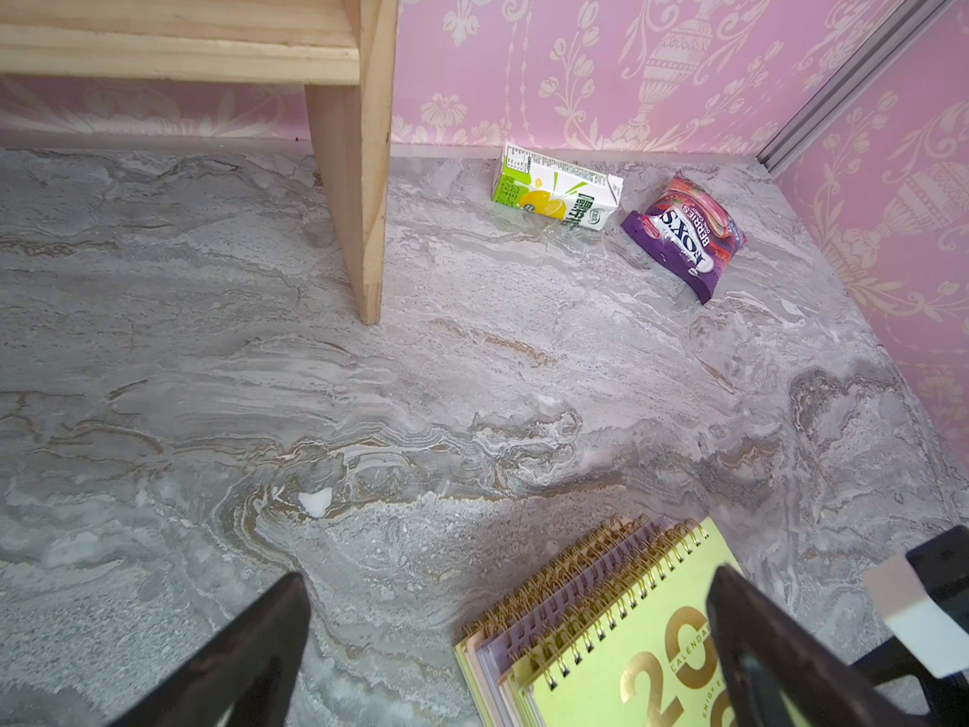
I can touch the green-white carton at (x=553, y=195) with my fingertips by moving 4.6 centimetres right, 3.6 centimetres up and 39.8 centimetres forward.
The left-right offset of the calendars with respect to the end effector is 5.1 centimetres right.
The vertical component of the calendars's offset from the gripper axis, in the wrist image, is 13.9 centimetres down.
To be level with the calendars, the gripper must still advance 5.7 centimetres.
